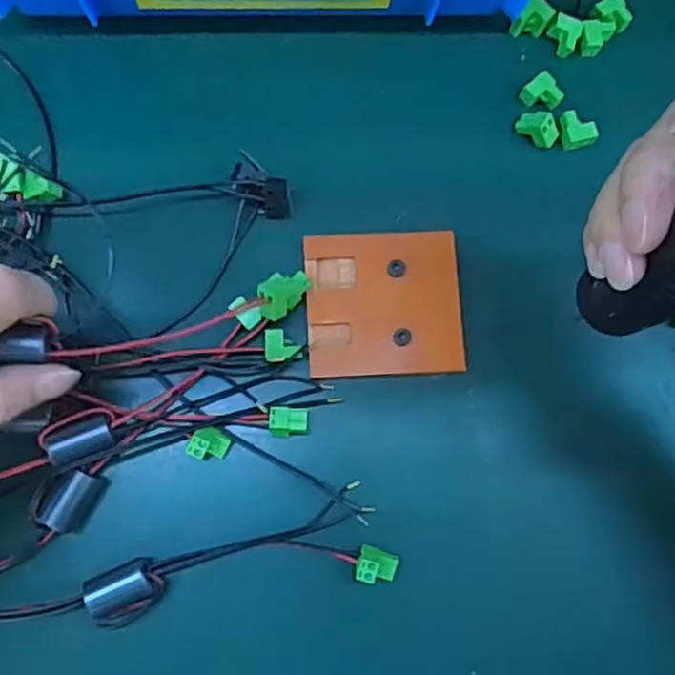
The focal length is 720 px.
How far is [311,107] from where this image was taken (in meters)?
0.393

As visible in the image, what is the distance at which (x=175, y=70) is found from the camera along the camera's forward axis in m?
0.387

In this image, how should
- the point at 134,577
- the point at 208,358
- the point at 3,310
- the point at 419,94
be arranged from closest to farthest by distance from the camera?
the point at 3,310 → the point at 134,577 → the point at 208,358 → the point at 419,94

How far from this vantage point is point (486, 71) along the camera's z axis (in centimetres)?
39.2

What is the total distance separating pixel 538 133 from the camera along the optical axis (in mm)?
379

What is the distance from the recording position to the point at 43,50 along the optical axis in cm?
37.9

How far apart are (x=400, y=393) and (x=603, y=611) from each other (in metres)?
0.155

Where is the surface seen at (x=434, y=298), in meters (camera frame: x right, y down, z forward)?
(0.048, -0.019, 0.359)

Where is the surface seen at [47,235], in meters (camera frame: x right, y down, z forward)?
(-0.145, -0.051, 0.359)

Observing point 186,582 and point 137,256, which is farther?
point 186,582

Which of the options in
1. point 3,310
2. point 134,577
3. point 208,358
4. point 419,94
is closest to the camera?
point 3,310

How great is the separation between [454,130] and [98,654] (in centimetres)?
35.8

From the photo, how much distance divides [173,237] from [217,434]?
0.349 feet

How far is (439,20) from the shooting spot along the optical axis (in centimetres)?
40.2

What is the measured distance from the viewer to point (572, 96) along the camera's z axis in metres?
0.385

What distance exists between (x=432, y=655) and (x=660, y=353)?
0.677ft

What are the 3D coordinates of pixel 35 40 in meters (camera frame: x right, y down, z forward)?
(-0.159, -0.157, 0.380)

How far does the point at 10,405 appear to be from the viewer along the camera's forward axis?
28.1 cm

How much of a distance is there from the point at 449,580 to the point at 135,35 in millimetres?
343

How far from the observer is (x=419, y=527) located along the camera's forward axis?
406 millimetres

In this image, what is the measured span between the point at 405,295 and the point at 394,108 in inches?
4.38

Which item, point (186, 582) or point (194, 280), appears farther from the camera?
point (186, 582)

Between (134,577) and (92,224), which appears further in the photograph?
(92,224)
